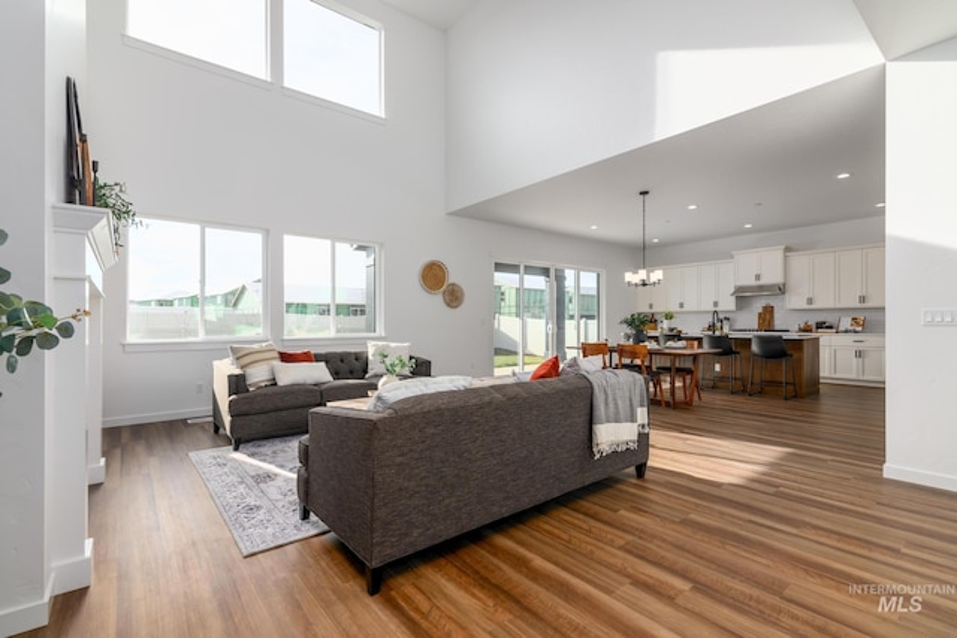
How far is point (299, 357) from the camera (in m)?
4.734
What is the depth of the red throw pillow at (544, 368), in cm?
280.9
